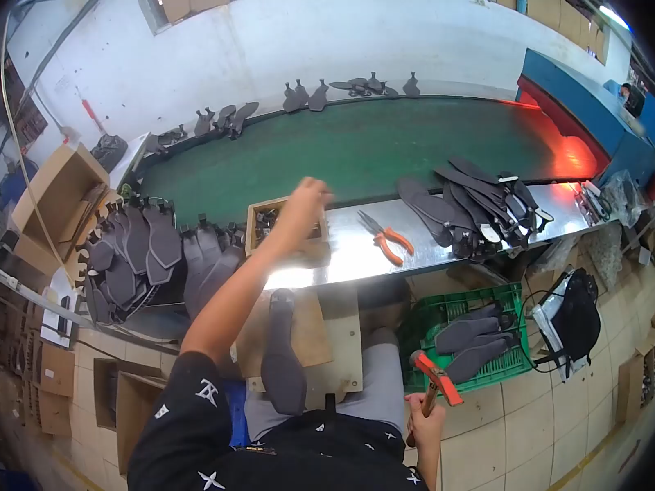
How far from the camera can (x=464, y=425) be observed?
893 millimetres

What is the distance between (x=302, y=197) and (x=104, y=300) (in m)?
0.534

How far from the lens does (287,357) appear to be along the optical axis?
426mm

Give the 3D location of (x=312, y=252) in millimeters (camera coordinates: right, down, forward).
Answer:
(-32, 15, 537)

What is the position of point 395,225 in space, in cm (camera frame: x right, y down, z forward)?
(16.0, -4.8, 57.5)

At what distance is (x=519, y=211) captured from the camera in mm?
570

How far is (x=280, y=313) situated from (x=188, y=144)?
922 mm

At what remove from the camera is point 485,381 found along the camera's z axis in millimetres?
556

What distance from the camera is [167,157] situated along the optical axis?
94.7 centimetres

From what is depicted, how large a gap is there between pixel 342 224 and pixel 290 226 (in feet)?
0.713

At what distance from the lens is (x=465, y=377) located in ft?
1.892

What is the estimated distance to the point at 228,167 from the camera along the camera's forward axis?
81.4 centimetres

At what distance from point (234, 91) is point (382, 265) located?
1661 mm

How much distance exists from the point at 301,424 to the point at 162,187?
98.8cm

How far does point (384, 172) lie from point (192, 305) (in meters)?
0.605

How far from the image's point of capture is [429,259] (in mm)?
538

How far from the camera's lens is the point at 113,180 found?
0.876 metres

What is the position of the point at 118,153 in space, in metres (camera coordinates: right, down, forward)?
(-1.098, -0.507, 0.920)
